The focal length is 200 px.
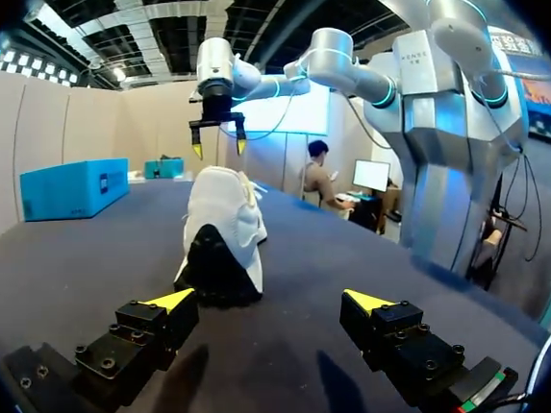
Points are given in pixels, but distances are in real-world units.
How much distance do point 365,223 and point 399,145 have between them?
1923 mm

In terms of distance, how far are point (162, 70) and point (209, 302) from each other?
598.8 cm

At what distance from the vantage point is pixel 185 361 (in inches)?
3.98

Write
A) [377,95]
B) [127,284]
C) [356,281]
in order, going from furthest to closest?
[377,95], [356,281], [127,284]

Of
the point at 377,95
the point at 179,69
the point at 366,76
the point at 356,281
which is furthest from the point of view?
the point at 179,69

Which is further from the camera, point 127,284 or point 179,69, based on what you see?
point 179,69

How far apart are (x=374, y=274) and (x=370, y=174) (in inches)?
100.69

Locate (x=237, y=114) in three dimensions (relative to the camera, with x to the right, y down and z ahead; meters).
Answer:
(-0.090, -0.220, 0.445)

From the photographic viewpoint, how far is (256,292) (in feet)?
0.599

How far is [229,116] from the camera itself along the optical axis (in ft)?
1.450

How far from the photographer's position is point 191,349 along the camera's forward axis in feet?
0.375

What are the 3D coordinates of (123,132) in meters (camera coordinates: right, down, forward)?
(-1.929, -0.985, 1.941)

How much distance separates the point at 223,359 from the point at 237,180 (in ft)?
0.467

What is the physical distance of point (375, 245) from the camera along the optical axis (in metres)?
0.350

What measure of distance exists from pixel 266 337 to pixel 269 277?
0.096 meters

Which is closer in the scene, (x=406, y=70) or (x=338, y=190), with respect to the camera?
(x=406, y=70)

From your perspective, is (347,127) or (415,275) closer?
(415,275)

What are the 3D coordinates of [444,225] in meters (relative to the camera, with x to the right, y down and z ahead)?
(0.525, 0.050, 0.466)

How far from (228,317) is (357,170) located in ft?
9.393

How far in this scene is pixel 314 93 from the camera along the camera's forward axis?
175.5 centimetres

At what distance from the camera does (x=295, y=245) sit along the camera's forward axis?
330mm

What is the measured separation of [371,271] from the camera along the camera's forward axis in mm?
253

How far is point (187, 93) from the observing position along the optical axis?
209.9cm
